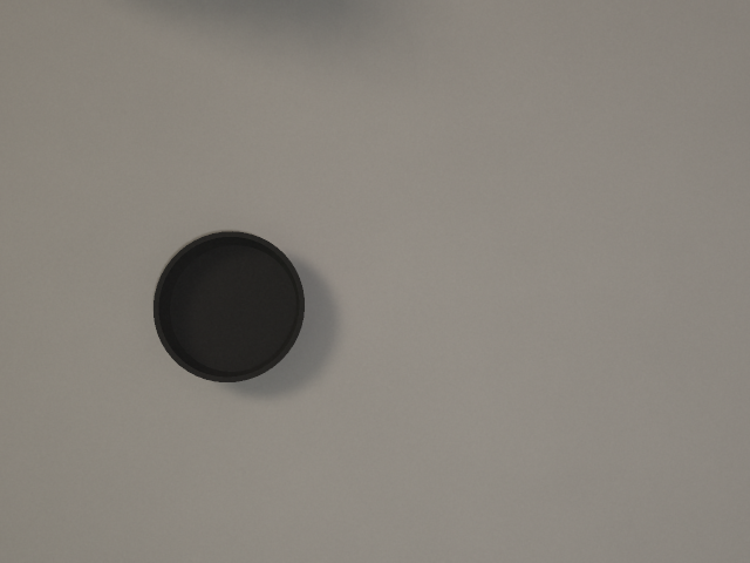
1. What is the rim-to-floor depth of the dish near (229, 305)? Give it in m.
0.008
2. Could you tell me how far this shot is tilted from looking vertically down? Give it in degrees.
7
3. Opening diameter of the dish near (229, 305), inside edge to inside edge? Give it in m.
0.052
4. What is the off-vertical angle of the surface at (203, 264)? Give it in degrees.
90
